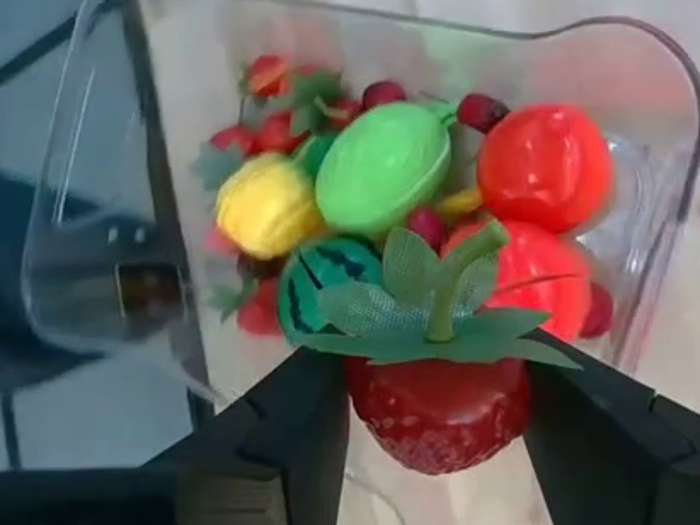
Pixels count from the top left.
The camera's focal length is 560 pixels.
Question: Current distance from fingertips to the red strawberry at <436, 408>? Roughly is fine.
Answer: 2cm

